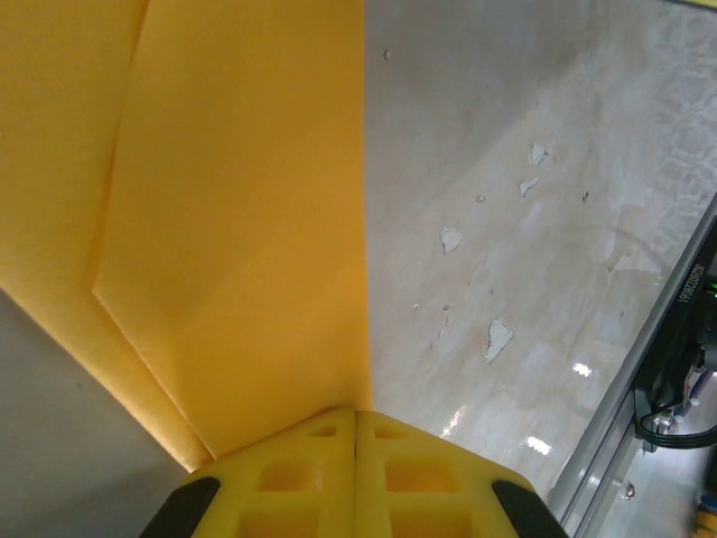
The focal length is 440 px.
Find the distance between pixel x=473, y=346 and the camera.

12.6 cm

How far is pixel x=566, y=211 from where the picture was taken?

15.3 cm

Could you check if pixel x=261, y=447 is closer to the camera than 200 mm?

yes

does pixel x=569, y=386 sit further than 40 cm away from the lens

no

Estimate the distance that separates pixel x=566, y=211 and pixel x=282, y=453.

12.8 cm

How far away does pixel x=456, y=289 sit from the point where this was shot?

11.5 cm

